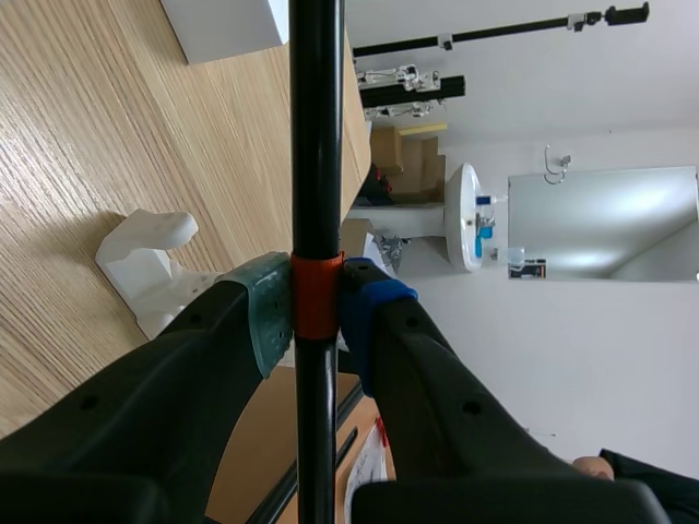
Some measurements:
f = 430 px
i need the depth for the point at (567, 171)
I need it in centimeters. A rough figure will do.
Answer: Approx. 215 cm
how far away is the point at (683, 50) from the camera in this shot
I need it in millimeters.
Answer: Approx. 1645 mm
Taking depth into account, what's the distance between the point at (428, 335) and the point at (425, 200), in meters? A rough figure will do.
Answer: Approx. 2.33 m
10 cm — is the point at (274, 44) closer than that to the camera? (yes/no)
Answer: No
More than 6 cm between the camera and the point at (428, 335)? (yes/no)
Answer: Yes
